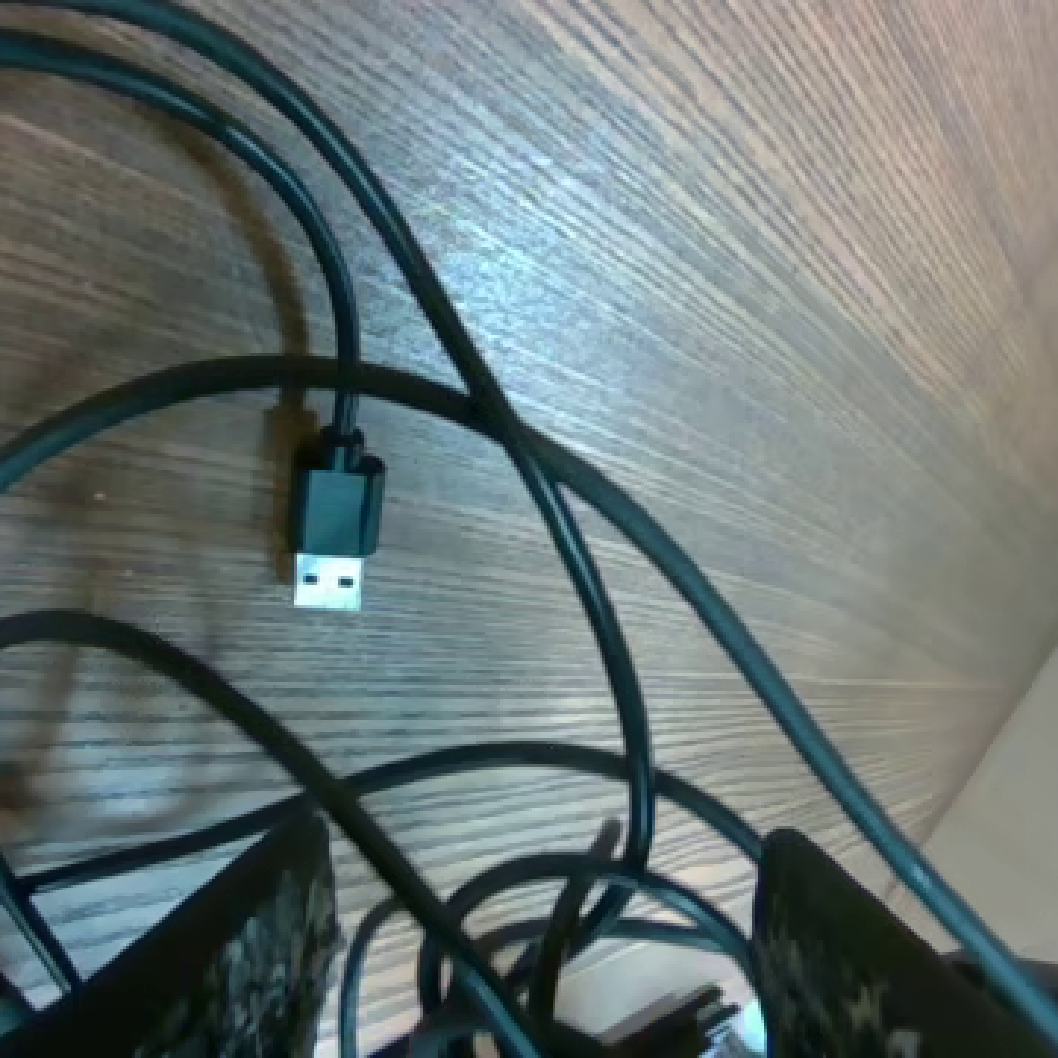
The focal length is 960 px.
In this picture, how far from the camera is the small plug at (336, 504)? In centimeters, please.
15.8 centimeters.
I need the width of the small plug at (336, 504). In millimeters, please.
Probably around 14 millimeters.
